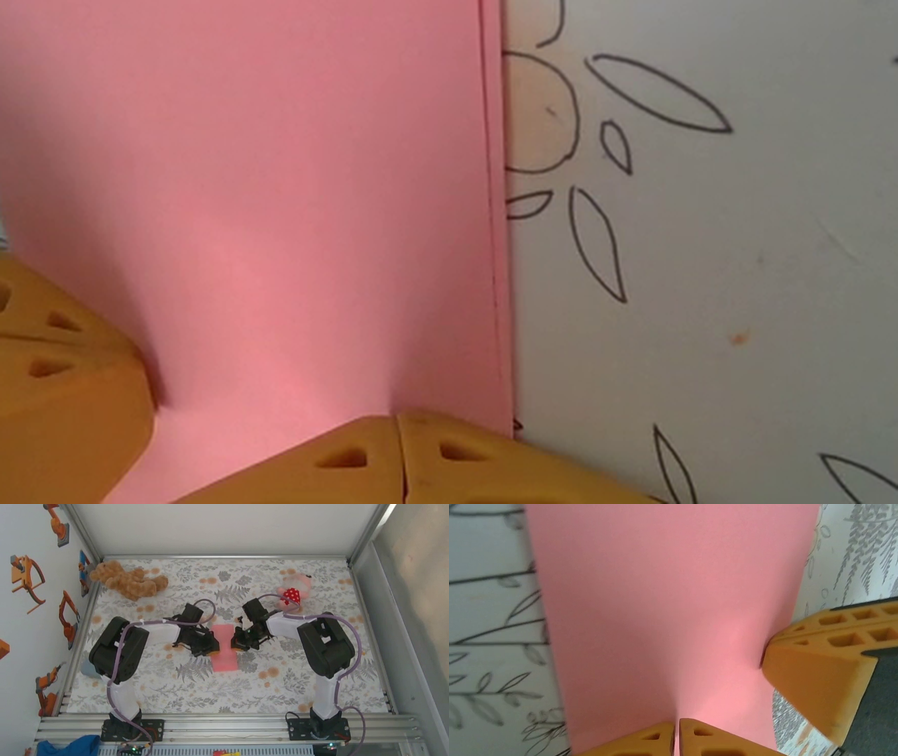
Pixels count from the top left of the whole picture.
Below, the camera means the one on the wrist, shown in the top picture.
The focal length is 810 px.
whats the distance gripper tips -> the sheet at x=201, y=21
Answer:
That's about 5.4cm.
